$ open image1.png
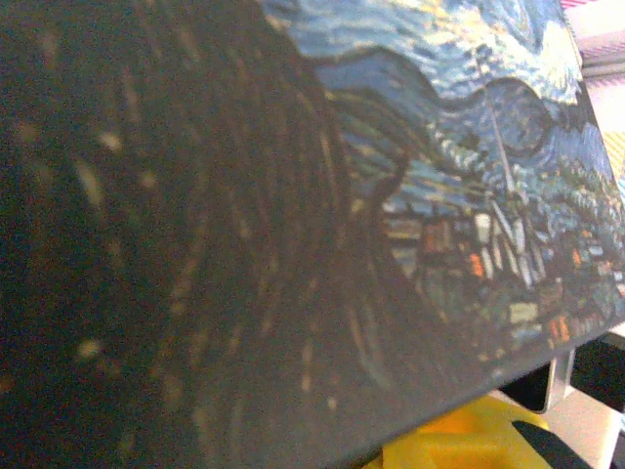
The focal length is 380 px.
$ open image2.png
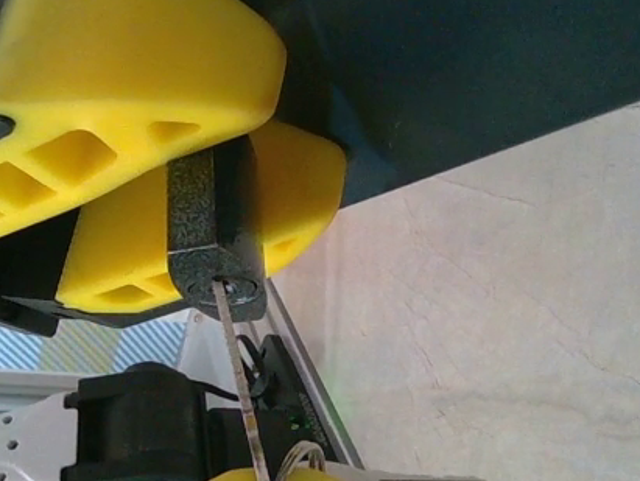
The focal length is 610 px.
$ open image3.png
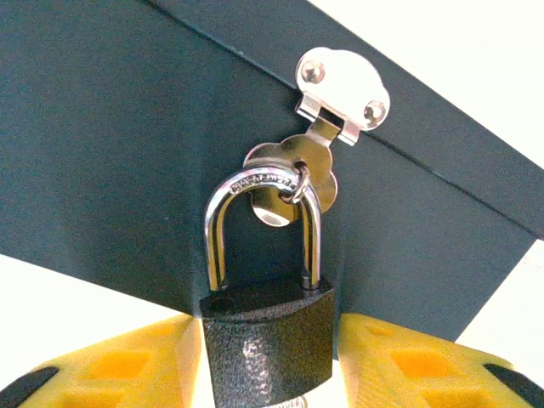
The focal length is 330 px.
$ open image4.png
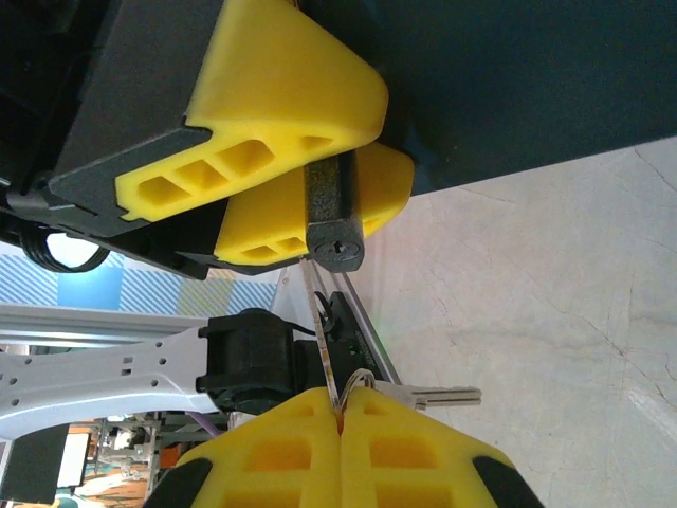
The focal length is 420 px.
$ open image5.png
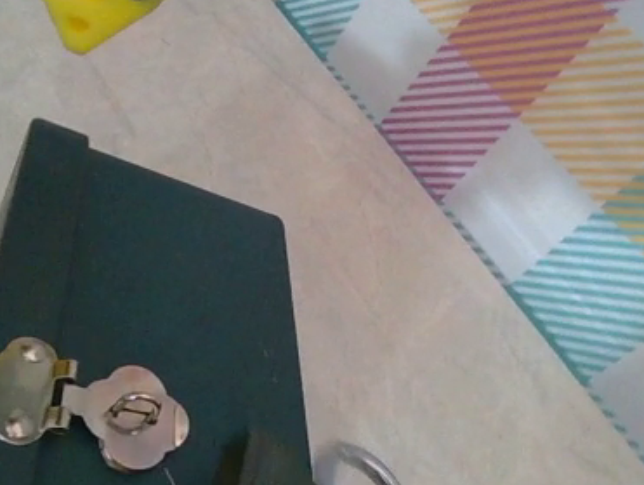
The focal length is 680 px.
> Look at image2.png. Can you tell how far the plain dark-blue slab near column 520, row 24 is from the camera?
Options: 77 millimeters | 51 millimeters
77 millimeters
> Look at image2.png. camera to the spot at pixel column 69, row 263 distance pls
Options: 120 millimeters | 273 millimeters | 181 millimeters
120 millimeters
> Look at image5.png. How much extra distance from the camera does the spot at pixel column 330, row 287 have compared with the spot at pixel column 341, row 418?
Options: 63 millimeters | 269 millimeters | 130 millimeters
63 millimeters
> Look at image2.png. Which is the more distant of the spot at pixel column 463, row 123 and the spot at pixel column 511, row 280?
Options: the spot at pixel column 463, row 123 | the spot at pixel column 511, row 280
the spot at pixel column 511, row 280
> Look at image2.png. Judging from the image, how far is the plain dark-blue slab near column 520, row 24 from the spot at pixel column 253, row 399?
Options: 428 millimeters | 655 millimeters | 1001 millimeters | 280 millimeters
428 millimeters
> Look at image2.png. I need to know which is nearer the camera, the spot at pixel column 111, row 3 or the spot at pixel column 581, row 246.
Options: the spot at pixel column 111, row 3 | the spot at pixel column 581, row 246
the spot at pixel column 111, row 3
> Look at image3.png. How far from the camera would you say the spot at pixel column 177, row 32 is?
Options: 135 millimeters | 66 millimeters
66 millimeters
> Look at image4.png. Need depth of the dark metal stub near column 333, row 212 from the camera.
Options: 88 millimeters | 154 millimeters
88 millimeters
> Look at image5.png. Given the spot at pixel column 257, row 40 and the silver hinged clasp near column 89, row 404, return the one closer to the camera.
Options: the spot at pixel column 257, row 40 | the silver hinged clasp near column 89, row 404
the silver hinged clasp near column 89, row 404
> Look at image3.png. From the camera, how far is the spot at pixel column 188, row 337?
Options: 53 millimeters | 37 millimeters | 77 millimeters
77 millimeters
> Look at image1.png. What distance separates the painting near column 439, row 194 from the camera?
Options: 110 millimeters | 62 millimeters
62 millimeters
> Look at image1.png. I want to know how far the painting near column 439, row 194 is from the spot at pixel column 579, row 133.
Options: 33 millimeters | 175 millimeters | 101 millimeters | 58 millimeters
58 millimeters
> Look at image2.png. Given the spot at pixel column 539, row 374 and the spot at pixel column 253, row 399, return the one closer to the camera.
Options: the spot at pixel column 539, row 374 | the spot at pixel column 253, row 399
the spot at pixel column 539, row 374
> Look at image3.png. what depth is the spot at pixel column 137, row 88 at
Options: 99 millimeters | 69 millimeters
69 millimeters
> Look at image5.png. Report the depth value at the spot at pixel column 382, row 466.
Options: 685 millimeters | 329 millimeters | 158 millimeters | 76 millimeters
329 millimeters
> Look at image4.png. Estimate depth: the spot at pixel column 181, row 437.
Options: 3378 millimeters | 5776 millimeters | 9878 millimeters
3378 millimeters
